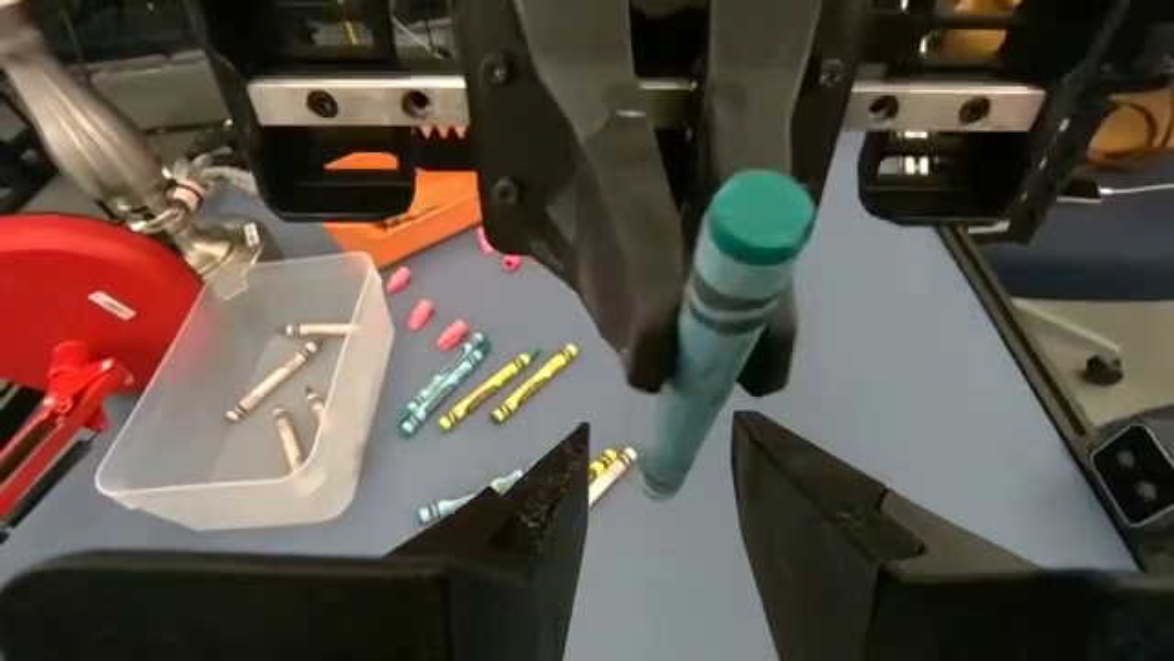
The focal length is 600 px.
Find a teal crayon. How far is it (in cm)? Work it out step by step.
Position in the image: (474, 349)
Edge pixels: (400, 432), (485, 339)
Apparent size = √((485 - 400)² + (432 - 339)²) = 126 px
Physical size ≈ 9.1 cm
Depth = focal length · physical size / apparent size = 600 · 9.1 / 126 = 43.3 cm
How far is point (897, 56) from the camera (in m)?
0.134
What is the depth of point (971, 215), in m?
0.145
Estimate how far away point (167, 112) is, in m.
2.607
